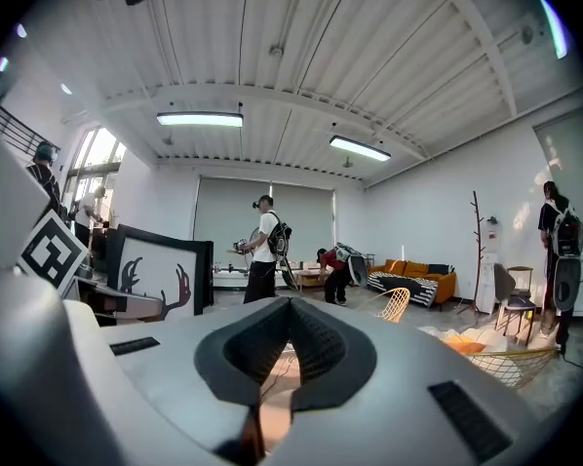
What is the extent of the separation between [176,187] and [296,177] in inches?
116.12

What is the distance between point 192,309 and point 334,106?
2416 mm

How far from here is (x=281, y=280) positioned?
3.296 meters

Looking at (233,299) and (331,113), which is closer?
(331,113)

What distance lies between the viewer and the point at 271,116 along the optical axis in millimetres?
1860

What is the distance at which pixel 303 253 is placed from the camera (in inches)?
145.06

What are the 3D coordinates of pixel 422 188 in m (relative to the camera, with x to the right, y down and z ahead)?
(2.740, -0.895, 2.403)

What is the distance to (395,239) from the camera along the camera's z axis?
310.9cm

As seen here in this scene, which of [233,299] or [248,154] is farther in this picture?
[248,154]

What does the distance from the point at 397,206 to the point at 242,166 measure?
3819mm

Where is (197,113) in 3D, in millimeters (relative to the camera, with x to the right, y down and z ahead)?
(-1160, -1449, 1309)

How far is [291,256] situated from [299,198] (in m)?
1.510

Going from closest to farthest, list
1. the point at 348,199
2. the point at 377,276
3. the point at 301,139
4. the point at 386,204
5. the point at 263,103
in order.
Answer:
the point at 263,103, the point at 301,139, the point at 377,276, the point at 386,204, the point at 348,199

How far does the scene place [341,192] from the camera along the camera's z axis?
3.903 m

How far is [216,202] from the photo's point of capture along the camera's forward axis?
325.5 cm

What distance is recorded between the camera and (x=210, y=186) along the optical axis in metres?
3.225

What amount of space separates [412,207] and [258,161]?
3.664 m

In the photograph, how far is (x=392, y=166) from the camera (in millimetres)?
2976

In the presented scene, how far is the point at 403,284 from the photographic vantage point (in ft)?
7.317

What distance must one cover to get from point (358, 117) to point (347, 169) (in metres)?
1.815

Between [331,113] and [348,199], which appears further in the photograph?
[348,199]

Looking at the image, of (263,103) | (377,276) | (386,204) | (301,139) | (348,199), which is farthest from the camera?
(348,199)

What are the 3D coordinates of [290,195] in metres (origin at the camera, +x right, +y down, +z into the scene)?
(-0.037, -0.963, 3.703)
